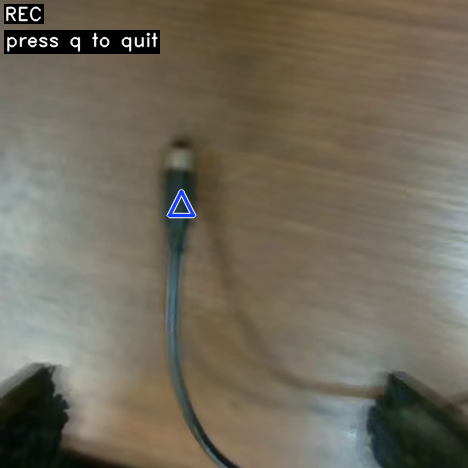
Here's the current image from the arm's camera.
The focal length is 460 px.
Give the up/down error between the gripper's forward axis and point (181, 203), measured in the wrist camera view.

Up by 0.7 inches

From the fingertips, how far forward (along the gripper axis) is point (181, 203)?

About 2.4 inches

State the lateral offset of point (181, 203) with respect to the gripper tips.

Left by 0.5 inches

